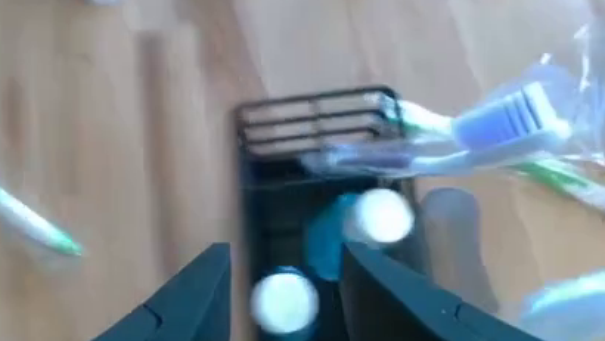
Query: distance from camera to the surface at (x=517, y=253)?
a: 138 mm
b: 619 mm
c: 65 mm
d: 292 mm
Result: d
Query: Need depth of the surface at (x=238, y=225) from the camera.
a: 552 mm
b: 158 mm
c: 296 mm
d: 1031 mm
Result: c
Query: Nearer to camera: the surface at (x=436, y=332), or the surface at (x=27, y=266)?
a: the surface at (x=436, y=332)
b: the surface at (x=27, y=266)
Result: a
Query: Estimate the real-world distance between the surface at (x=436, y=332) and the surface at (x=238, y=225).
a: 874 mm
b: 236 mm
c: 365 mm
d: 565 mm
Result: b
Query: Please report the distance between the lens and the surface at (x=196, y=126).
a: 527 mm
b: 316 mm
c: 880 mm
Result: b
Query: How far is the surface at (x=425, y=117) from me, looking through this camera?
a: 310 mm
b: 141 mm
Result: a
